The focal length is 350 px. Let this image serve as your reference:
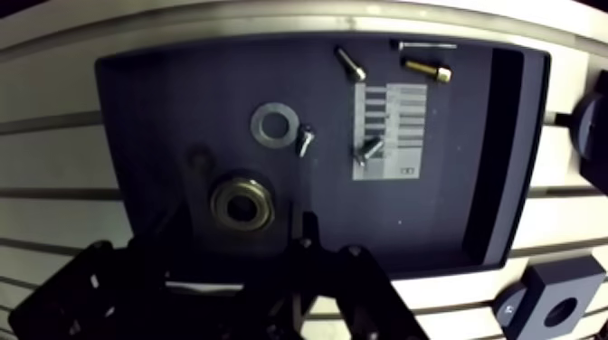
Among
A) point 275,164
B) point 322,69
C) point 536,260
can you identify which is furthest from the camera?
point 536,260

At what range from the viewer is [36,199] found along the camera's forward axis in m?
0.198

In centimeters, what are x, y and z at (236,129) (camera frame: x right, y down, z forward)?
(-3.1, -2.4, 16.8)

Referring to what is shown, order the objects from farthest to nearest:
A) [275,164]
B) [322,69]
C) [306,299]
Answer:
[275,164] > [322,69] > [306,299]

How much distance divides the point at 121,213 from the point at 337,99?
14.9 cm

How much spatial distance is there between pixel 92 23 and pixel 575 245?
37.2 centimetres

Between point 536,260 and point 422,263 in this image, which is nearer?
point 422,263

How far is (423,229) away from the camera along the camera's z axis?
191 millimetres

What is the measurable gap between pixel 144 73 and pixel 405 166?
14.2 cm

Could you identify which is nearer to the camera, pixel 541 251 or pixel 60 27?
pixel 60 27

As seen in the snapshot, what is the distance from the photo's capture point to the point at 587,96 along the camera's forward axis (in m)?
0.156

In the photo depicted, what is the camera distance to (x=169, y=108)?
0.163 meters

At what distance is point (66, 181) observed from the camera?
190mm

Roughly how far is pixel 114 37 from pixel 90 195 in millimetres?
105

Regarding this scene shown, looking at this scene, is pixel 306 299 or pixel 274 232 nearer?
pixel 306 299

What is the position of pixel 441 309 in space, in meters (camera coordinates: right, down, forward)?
(0.109, 0.100, 0.237)

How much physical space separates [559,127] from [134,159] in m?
0.246

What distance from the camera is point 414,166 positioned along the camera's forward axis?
17.5cm

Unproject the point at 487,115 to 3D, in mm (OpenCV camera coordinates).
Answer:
(98, -34, 160)

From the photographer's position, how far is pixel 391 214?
18.7 cm

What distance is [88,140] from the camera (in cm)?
17.8

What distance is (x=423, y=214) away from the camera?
0.187 meters

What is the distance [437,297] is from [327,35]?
19.2 cm
